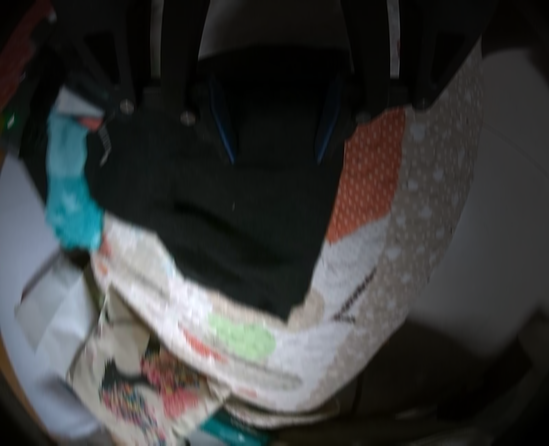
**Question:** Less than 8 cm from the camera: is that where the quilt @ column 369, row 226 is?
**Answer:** no

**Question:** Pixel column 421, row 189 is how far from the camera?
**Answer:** approximately 13 cm

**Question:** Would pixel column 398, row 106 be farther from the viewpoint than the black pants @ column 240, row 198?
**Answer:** no

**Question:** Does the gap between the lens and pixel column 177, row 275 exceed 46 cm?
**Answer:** no

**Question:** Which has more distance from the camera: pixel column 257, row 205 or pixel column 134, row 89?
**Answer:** pixel column 257, row 205

